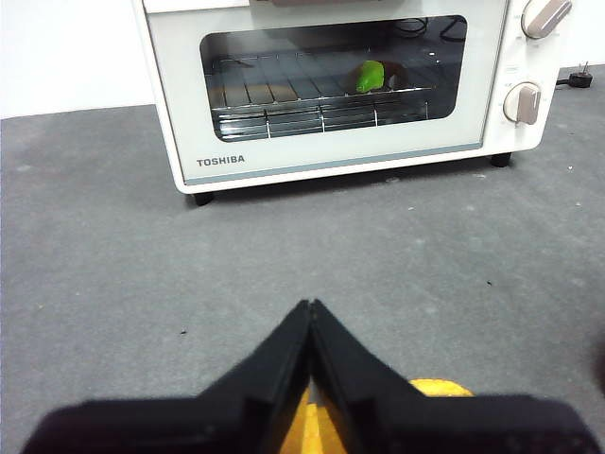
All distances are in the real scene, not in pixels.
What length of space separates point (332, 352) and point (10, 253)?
1.253 ft

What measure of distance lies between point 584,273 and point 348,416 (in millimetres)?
316

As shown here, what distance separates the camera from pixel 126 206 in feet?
1.42

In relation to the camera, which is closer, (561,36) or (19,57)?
(561,36)

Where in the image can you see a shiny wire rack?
(283, 98)

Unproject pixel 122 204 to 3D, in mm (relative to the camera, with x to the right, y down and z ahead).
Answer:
(-188, -23, 433)

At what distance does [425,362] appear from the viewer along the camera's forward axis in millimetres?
259

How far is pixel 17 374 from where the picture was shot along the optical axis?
26.4 cm

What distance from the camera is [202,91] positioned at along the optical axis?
34.5cm

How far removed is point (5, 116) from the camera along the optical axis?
69.0 centimetres

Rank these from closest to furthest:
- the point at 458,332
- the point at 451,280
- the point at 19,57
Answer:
the point at 458,332, the point at 451,280, the point at 19,57

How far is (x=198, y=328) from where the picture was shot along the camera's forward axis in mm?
290

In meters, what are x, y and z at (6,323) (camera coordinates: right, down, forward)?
(-0.212, 0.067, 0.300)

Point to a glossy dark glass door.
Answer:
[331, 72]

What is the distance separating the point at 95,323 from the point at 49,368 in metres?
0.04

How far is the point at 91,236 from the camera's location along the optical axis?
0.39 meters

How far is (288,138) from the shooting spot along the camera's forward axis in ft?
1.26

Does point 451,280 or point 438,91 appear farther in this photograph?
point 438,91

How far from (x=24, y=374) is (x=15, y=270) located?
122 millimetres
